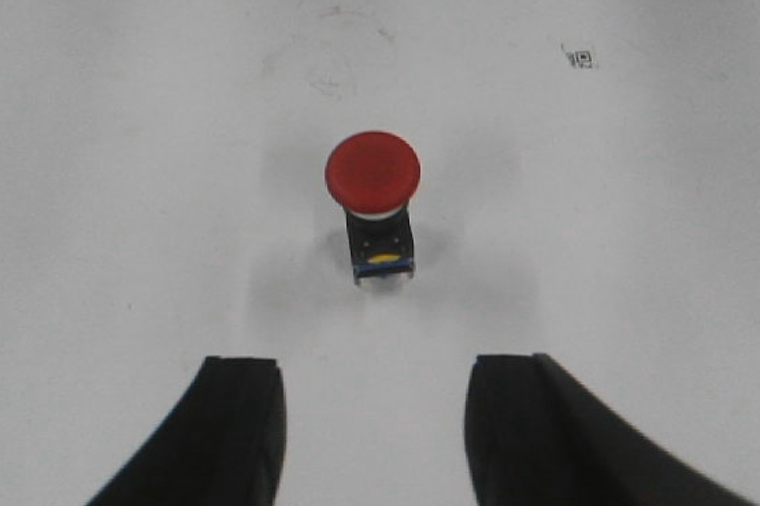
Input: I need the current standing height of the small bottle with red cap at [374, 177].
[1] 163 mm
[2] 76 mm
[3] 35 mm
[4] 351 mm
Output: 2
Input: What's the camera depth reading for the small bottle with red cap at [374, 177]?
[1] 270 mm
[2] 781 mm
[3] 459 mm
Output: 1
